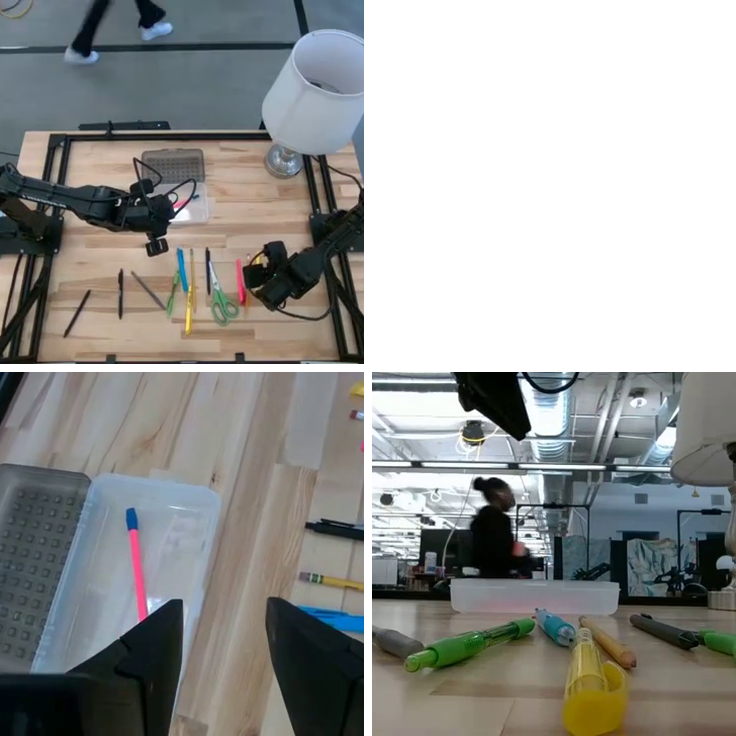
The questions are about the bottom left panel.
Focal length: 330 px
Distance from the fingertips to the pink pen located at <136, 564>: 9.0 inches.
